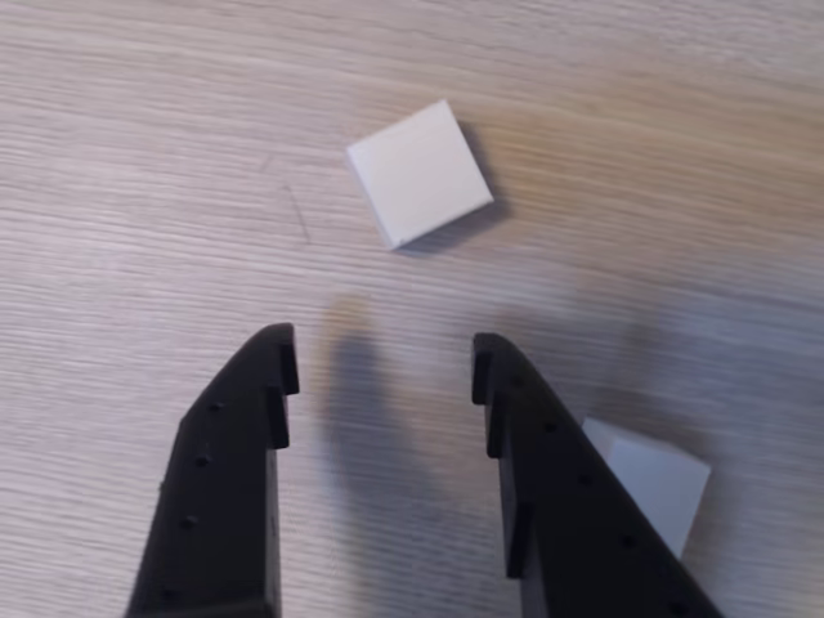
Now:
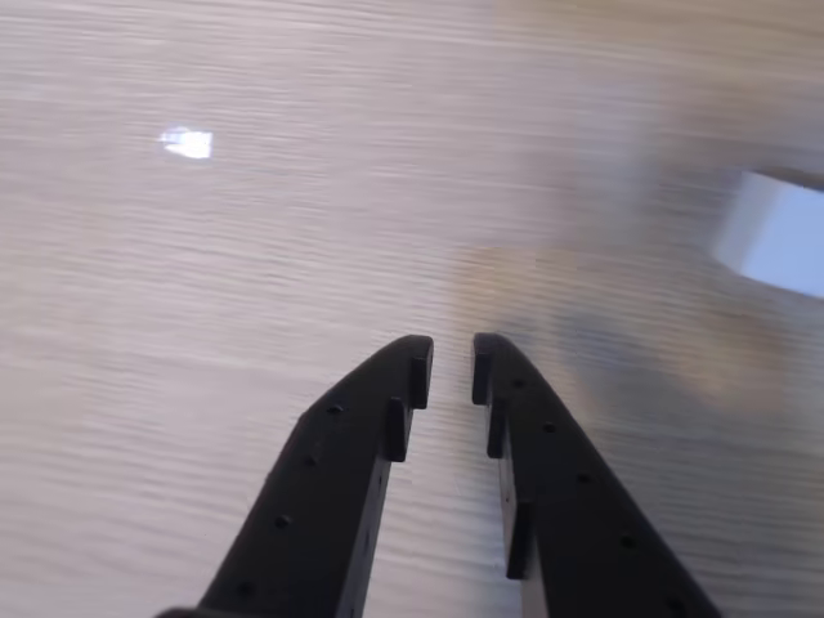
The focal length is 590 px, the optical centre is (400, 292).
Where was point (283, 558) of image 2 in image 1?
on the gripper
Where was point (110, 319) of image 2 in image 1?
out of view
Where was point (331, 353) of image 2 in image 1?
hidden
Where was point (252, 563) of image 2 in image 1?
on the gripper
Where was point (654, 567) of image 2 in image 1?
on the gripper
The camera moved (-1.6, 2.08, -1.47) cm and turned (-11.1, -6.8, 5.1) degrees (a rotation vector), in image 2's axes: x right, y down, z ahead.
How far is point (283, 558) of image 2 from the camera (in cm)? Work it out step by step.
In image 1: it moves with the camera, so can't triangulate
Estimated depth ≈ 6.8 cm
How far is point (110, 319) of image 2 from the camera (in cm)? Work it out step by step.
In image 1: out of view, so can't triangulate
Estimated depth ≈ 17.3 cm
